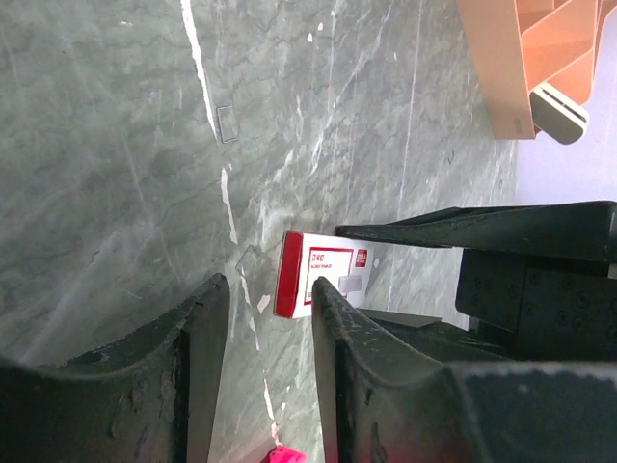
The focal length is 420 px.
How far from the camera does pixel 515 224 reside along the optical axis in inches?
7.07

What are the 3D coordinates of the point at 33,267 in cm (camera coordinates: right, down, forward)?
(-7.2, 0.9, 10.4)

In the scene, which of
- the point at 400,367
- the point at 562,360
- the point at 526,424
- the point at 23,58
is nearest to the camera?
the point at 526,424

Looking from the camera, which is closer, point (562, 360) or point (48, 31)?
point (48, 31)

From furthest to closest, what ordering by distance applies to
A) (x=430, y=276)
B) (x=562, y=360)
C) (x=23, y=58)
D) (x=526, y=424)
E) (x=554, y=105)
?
(x=554, y=105) → (x=430, y=276) → (x=562, y=360) → (x=23, y=58) → (x=526, y=424)

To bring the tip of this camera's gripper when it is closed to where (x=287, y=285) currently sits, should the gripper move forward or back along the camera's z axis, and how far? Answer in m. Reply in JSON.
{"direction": "forward", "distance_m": 0.042}

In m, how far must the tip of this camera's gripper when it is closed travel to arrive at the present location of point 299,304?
0.05

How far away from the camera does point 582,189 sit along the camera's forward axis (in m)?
0.67

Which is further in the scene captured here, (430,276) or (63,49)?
(430,276)

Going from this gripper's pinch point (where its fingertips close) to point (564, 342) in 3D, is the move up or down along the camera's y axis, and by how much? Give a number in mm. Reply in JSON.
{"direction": "down", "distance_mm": 28}

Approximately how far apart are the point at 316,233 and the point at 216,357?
0.342 feet

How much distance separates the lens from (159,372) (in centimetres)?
7.0

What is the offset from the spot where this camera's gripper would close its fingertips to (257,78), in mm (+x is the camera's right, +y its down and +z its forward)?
(-6, -79, 16)

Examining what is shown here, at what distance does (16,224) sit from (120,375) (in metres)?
0.07

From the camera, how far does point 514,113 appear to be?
0.46 meters

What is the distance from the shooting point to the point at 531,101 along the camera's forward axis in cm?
45.2

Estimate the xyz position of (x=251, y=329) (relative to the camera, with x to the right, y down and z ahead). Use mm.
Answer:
(-25, 43, 180)

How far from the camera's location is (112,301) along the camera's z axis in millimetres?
124

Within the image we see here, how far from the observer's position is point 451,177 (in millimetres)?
388

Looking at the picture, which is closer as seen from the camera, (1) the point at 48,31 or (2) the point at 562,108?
(1) the point at 48,31

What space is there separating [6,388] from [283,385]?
18.1cm

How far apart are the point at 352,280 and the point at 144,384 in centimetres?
18.5

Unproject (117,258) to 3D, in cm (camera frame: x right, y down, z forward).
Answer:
(-5.9, 0.8, 12.4)

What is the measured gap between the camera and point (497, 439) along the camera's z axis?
31mm

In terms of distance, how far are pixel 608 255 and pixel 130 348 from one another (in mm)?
163

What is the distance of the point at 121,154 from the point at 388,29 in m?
0.19

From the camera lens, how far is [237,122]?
0.16 meters
